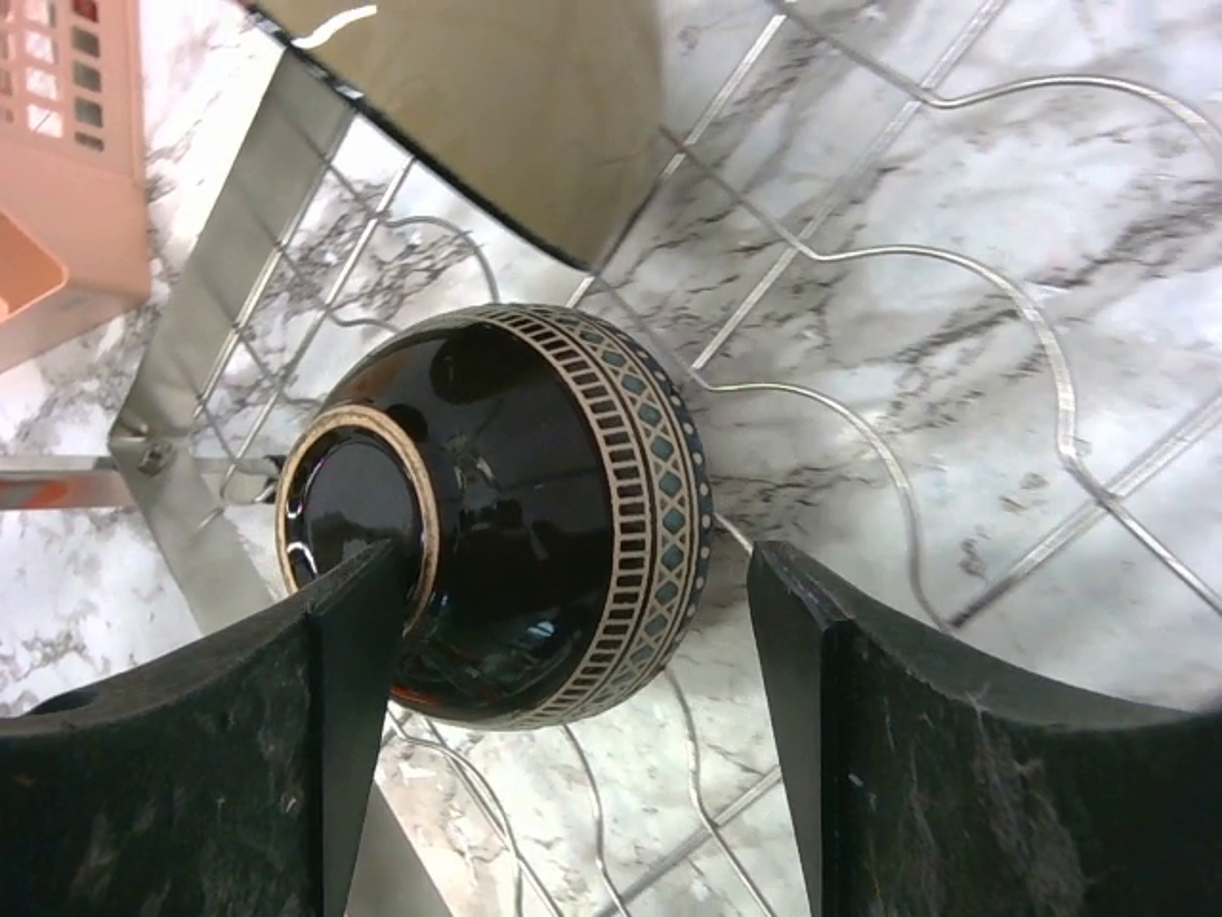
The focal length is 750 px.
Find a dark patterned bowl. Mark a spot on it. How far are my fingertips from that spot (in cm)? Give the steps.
Where the fingertips would meet: at (580, 554), depth ≈ 14.9 cm
Dark patterned bowl: at (516, 440), depth ≈ 14.6 cm
Ahead = object depth - fingertip depth = 14.6 - 14.9 = -0.3 cm
Right of the fingertips ≈ -1.2 cm
Down from the fingertips ≈ -2.2 cm
Distance = √(ahead² + right² + down²) = √((-0.3)² + (-1.2)² + (-2.2)²) = 2.5 cm
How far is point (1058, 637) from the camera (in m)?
0.178
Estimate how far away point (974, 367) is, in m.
0.189
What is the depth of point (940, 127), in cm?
19.4
